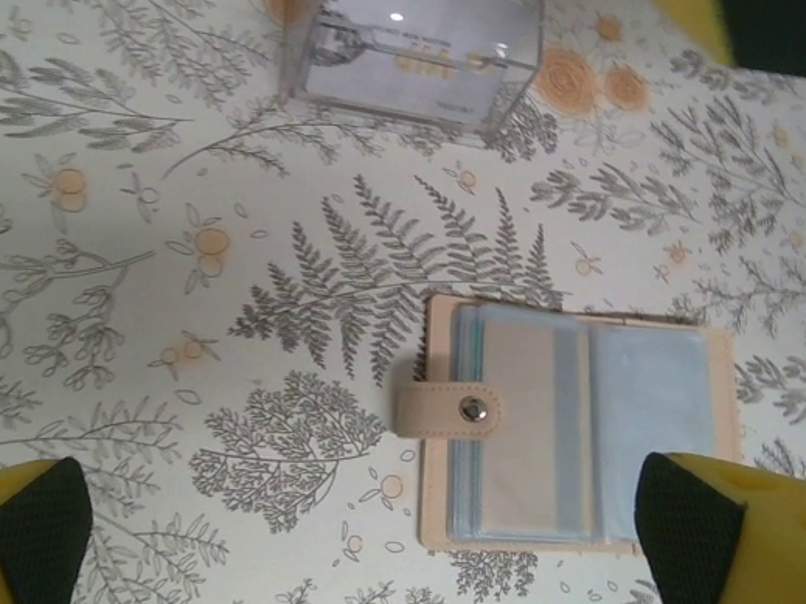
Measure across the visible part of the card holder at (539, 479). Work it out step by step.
Physical span ≈ 9.8 cm
Edges: (567, 549), (571, 316)
Span in pixels = sqrt((571 - 567)^2 + (549 - 316)^2) = 233 px
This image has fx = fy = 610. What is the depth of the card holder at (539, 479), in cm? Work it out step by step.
Distance from the camera = focal length * physical span / span in pixels = 610 * 9.8 / 233 = 25.7 cm
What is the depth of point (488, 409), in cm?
22.8
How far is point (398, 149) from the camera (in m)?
0.281
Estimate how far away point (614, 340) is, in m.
0.275
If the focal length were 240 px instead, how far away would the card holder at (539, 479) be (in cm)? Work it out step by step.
Distance from the camera = focal length * physical span / span in pixels = 240 * 9.8 / 233 = 10.1 cm
